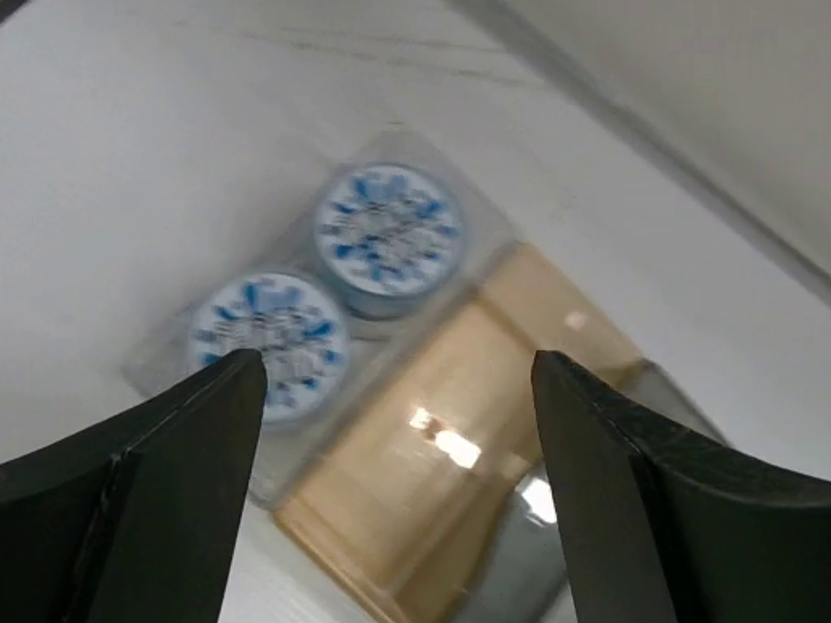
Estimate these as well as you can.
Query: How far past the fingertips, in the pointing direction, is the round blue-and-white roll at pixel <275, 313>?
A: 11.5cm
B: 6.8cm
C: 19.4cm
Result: B
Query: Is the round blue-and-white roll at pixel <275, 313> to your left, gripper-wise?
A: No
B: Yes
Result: B
